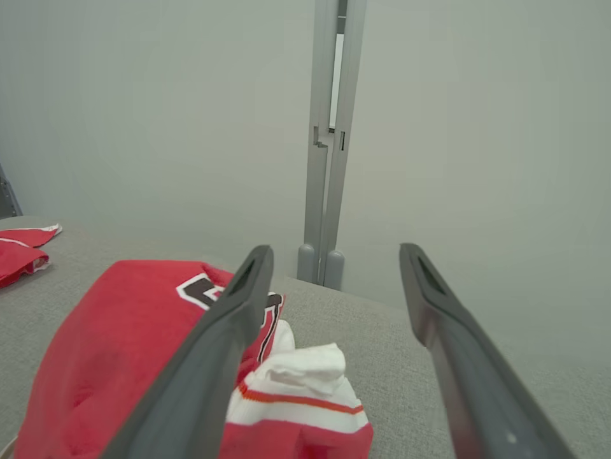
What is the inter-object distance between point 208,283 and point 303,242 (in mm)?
567

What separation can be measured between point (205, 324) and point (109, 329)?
77 millimetres

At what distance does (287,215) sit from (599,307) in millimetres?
638

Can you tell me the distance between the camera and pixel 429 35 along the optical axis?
46.8cm

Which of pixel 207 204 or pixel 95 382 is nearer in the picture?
pixel 95 382

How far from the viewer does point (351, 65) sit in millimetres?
527

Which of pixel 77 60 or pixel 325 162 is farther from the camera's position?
pixel 77 60

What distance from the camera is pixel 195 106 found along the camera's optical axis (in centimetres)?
66.5

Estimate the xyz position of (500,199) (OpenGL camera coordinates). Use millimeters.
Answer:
(342, 52, -529)

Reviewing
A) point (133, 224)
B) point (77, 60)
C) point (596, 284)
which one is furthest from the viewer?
point (133, 224)

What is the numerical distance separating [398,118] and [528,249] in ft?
1.103

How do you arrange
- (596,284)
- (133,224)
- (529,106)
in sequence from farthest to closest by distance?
(133,224)
(596,284)
(529,106)

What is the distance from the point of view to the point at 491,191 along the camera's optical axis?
529 millimetres

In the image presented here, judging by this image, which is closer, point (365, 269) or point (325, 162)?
point (325, 162)

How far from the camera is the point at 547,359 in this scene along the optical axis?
0.320 m

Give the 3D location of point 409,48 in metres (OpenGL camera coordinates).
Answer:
(0.165, 0.287, -0.484)

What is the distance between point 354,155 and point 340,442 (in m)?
0.503

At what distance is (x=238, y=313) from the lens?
3.25 inches

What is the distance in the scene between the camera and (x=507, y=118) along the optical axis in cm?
47.6

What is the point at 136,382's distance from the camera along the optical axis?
11.8 centimetres

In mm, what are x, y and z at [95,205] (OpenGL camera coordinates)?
(-582, 66, -899)

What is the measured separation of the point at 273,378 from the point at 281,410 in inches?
0.56

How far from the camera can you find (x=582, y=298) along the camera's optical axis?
0.549m
